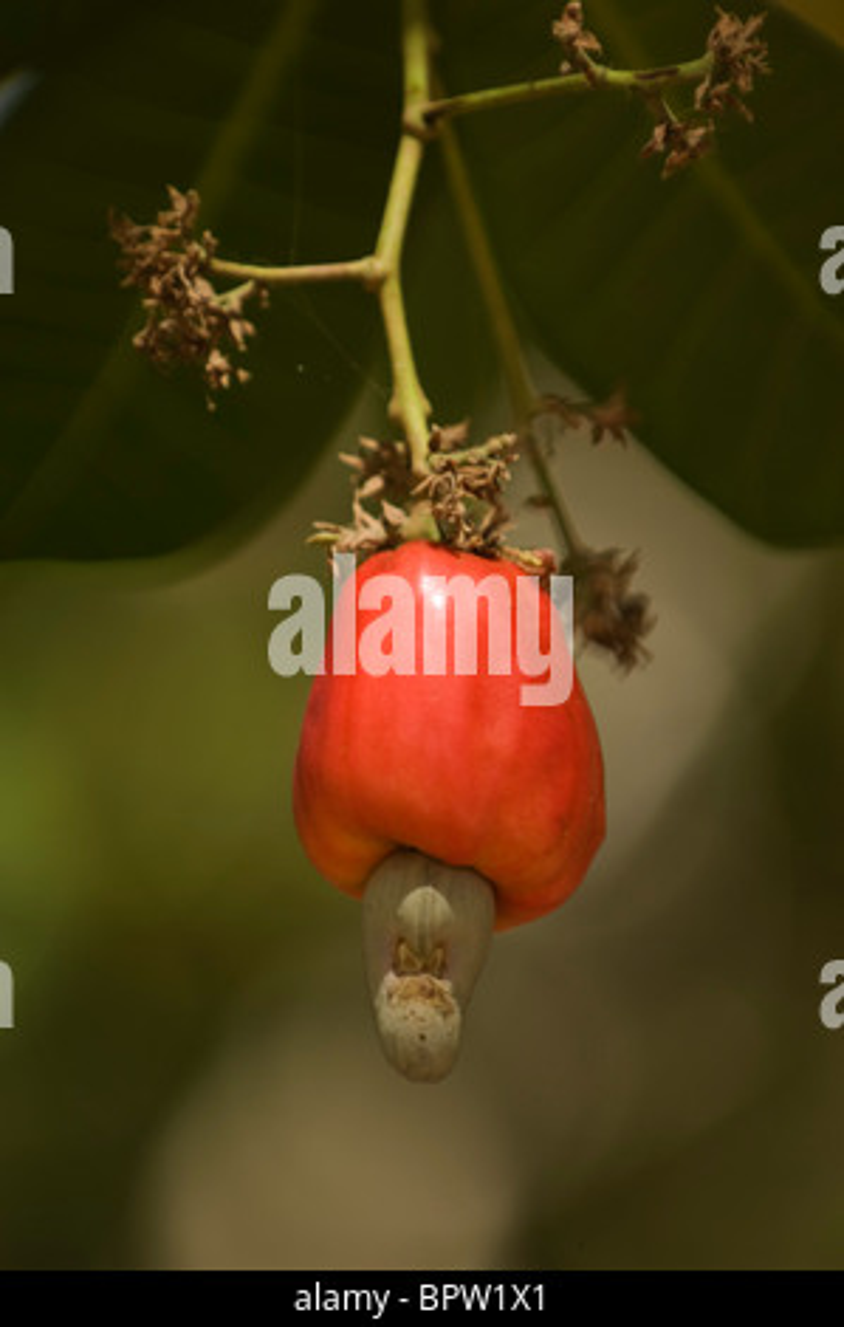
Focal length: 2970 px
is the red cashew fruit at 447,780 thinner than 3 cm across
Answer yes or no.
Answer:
no
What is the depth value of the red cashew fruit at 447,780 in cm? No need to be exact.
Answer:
50 cm or so.
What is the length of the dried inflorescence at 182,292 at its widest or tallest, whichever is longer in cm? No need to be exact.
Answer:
Looks like 4 cm.
